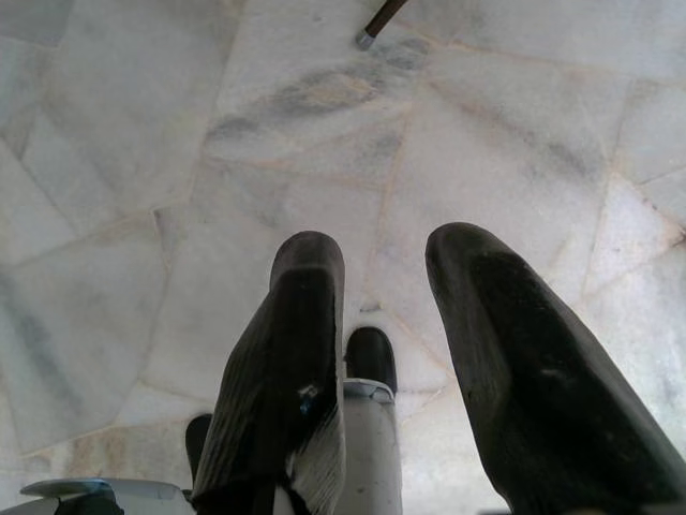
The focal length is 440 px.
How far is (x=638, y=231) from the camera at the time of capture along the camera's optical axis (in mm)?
620

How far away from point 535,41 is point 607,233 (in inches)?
12.35

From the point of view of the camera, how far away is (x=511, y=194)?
643 millimetres

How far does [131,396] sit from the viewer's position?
0.691 metres

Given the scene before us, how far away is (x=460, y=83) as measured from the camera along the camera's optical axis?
670 mm

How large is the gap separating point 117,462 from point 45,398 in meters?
0.166

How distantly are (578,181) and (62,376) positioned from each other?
875 millimetres

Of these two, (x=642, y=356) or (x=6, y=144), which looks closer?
(x=642, y=356)

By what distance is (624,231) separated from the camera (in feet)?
2.040

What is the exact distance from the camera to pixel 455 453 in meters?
0.614

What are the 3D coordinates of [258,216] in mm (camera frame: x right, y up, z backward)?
(-132, 58, -693)

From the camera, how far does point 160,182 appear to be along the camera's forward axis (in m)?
0.725

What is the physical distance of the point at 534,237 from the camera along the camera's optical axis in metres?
0.635

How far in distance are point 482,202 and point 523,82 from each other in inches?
7.80

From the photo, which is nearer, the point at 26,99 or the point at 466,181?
the point at 466,181

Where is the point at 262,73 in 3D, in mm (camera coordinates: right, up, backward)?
(-132, 299, -720)

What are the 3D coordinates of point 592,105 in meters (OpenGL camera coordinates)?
(0.378, 0.220, -0.642)

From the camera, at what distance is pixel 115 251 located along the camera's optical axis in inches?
28.42

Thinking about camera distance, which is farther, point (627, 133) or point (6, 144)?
point (6, 144)

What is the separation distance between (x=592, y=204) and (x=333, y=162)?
39.2 cm

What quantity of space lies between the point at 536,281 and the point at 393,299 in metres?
0.584
